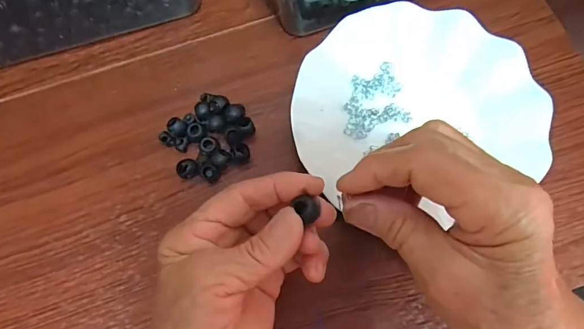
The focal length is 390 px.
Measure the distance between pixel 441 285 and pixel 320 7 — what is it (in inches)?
9.37

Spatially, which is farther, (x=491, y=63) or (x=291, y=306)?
(x=491, y=63)

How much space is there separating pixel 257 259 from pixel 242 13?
244 mm

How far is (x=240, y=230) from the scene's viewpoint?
220mm

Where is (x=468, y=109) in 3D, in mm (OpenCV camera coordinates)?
(137, -42, 301)

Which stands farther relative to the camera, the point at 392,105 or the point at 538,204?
the point at 392,105

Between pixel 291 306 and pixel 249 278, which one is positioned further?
pixel 291 306

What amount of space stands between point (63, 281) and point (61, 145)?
0.357 feet

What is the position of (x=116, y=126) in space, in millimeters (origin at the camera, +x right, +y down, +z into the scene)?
(-143, -31, 315)

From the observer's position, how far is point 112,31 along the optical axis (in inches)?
13.63

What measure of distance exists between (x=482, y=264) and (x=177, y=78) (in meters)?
0.27

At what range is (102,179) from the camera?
304mm

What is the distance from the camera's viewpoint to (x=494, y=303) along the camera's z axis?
153 mm

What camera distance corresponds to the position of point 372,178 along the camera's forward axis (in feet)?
0.58

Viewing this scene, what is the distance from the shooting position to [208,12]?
0.35 m

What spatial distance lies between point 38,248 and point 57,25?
0.18 meters

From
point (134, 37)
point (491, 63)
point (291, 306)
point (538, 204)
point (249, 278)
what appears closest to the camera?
point (538, 204)

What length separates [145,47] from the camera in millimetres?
342

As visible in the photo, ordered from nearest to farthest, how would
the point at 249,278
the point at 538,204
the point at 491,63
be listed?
the point at 538,204 → the point at 249,278 → the point at 491,63

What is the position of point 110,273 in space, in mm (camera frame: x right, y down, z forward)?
(-132, 79, 280)

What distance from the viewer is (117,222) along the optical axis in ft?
0.95

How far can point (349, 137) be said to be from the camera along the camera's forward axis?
30.3 cm

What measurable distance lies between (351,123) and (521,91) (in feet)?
0.42
